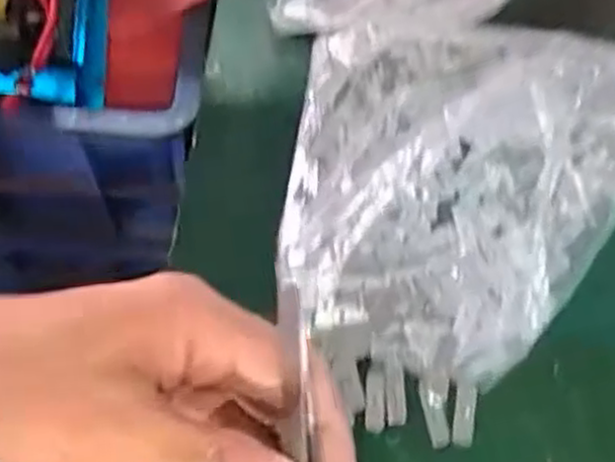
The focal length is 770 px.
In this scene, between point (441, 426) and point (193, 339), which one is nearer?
point (193, 339)

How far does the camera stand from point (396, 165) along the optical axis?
0.34 metres

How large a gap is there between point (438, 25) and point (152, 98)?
0.32 meters

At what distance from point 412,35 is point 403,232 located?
4.64 inches

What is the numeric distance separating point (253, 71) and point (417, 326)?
17.7 centimetres

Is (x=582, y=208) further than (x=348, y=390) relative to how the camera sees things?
Yes

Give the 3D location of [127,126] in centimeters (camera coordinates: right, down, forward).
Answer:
(-13.9, -8.1, 58.6)

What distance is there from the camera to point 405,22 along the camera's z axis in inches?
16.77

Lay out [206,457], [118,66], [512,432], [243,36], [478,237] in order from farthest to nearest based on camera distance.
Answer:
[118,66] > [243,36] > [478,237] > [512,432] > [206,457]

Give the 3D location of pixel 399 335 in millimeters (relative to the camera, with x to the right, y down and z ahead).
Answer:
(42, 48, 352)

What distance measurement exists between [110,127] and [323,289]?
299 mm

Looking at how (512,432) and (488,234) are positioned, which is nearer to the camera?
(512,432)

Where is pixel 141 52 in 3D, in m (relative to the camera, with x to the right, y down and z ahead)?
(-0.147, -0.158, 0.670)

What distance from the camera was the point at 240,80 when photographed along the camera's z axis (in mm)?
438

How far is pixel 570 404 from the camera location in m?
0.33

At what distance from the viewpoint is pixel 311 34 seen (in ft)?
1.40

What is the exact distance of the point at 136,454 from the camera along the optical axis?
222 millimetres

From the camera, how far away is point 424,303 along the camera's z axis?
36.1 cm

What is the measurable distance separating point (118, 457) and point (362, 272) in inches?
6.65

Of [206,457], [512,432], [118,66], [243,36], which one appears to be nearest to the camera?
[206,457]

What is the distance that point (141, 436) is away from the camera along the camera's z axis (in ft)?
0.72

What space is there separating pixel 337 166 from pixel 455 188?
0.06 meters

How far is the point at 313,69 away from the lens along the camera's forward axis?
0.41 meters
